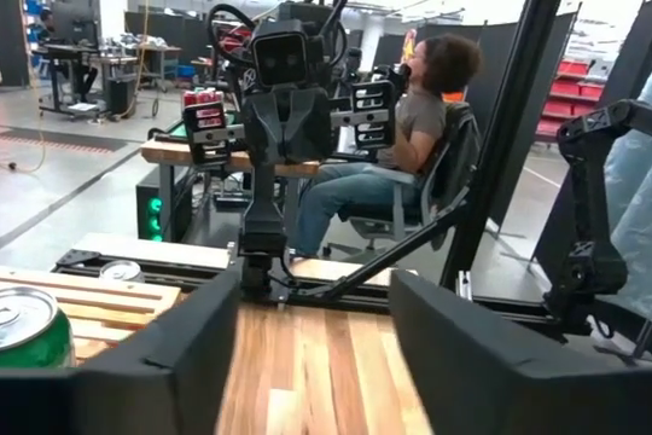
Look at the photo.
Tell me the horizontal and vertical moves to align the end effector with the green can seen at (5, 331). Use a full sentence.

The planar move that aligns the end effector with the green can seen at (5, 331) is 15.7 centimetres left and 7.0 centimetres down.

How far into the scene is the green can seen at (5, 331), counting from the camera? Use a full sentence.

Measured from the camera, the green can seen at (5, 331) is 20.5 centimetres away.

